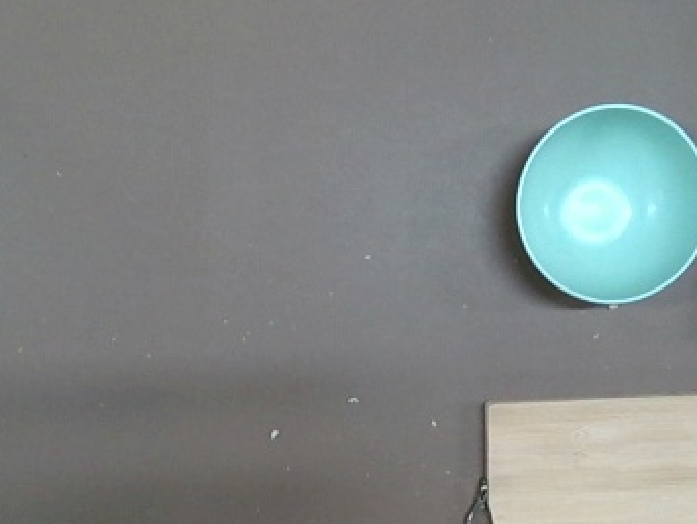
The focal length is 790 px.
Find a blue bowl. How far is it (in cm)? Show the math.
Position in the image: (614, 188)
Edges: (613, 105), (613, 302)
Span in the image = 302 - 105 = 197 px
Real span ~ 13.5 cm
Distance from the camera = focal length * real span / span in the image = 790 * 13.5 / 197 = 54.1 cm
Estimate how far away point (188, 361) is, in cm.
59.7
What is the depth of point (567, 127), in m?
0.54
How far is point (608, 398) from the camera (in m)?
0.59
